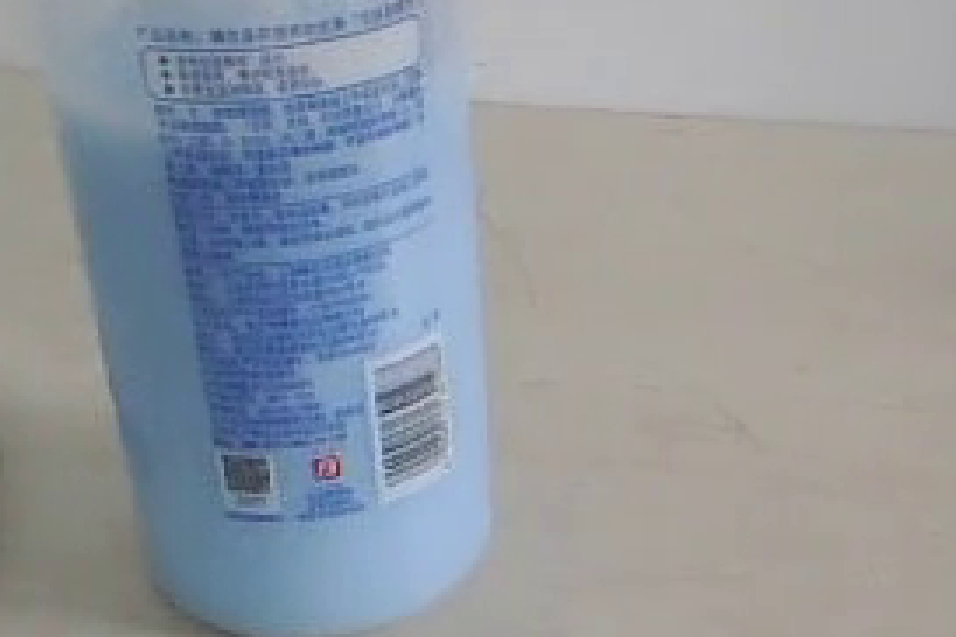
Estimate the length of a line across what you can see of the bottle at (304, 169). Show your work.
True size ~ 8.3 cm
Edges: (73, 199), (472, 148)
Size in pixels = sqrt((472 - 73)**2 + (199 - 148)**2) = 402 px
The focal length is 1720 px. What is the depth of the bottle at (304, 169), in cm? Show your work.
Depth = focal length * true size / size in pixels = 1720 * 8.3 / 402 = 35.5 cm
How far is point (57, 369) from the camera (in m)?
0.520
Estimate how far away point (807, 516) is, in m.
0.460
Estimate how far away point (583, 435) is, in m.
0.493
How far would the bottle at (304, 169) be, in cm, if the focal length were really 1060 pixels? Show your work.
Depth = focal length * true size / size in pixels = 1060 * 8.3 / 402 = 21.9 cm
